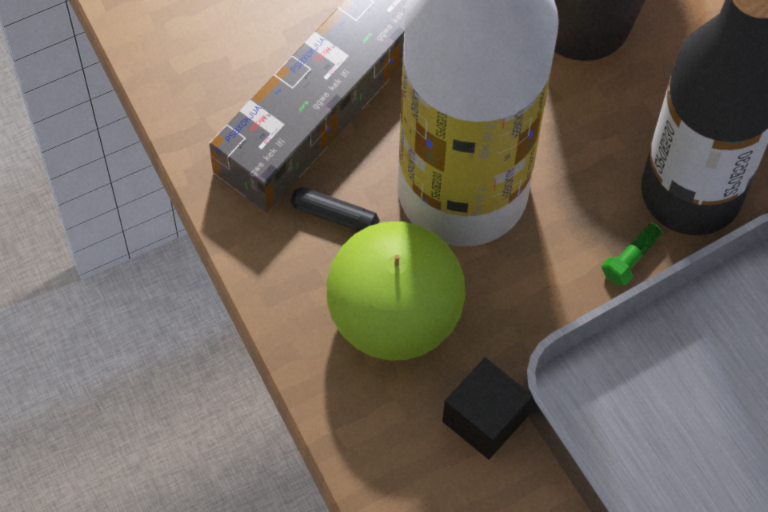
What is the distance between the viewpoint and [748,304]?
3.710 ft

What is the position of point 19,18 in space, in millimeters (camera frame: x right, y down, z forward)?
(-305, -199, 1681)

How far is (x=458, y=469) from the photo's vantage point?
1.09 meters

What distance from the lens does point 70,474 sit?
206.9cm

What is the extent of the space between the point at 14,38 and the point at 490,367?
76.5 cm

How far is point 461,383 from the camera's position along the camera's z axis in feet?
3.53

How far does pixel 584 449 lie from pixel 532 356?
0.06 m

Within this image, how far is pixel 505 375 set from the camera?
1.08 meters

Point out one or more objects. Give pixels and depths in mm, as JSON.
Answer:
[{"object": "block", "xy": [486, 408], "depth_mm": 1071}]

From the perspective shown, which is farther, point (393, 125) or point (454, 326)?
point (393, 125)

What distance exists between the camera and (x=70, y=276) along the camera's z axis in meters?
2.16

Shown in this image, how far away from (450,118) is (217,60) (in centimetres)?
23.0

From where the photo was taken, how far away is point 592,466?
3.575 feet

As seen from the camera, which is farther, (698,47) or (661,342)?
(661,342)

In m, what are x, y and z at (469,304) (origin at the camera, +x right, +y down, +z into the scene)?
(0.048, 0.027, 1.132)

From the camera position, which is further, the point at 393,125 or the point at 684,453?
the point at 393,125

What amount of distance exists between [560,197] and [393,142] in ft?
0.34

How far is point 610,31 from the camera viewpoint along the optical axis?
1.16 m
